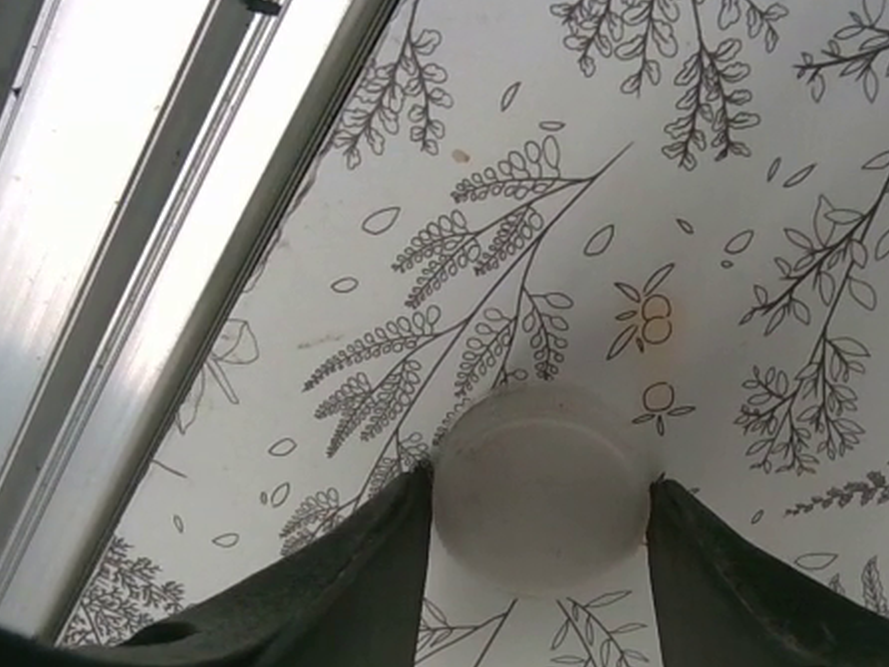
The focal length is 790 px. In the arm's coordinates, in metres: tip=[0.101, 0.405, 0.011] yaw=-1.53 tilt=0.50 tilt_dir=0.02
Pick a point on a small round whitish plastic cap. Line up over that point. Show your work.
Small round whitish plastic cap: at (545, 476)
Spot straight below the gripper: (536, 493)
Error right in the picture ~ 0.002 m
Error up in the picture ~ 0.006 m
Picture right, in the arm's axes = (cos(yaw), sin(yaw)) = (cos(-1.53), sin(-1.53)) = (0.041, -0.999)
Picture up, in the arm's axes = (-sin(yaw), cos(yaw)) = (0.999, 0.041)
Move = error right * picture right + error up * picture up = 0.002 * (0.041, -0.999) + 0.006 * (0.999, 0.041) = (0.006, -0.002) m
Goal = tip + move = (0.101, 0.405) + (0.006, -0.002) = (0.107, 0.403) m
Distance to move = sqrt(0.006**2 + (-0.002)**2) = 0.006 m
Lined up before the move (within 0.02 m)? 0.006 < 0.02, so yes
